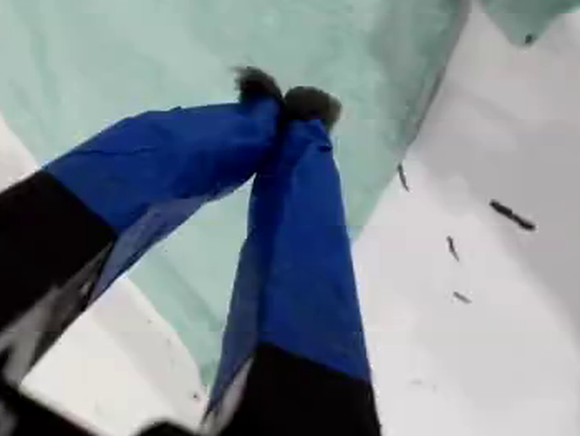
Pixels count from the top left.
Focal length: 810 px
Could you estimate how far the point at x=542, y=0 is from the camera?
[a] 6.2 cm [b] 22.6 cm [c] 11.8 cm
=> [b]
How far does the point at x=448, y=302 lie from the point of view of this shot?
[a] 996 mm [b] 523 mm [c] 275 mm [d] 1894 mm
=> [c]
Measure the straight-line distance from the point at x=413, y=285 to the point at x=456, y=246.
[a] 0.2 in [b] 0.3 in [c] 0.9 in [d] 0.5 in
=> [c]
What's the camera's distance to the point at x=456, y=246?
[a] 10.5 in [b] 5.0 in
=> [a]
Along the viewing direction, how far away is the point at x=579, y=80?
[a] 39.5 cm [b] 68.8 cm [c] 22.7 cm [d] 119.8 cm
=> [c]
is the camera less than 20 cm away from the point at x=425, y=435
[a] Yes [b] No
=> [b]
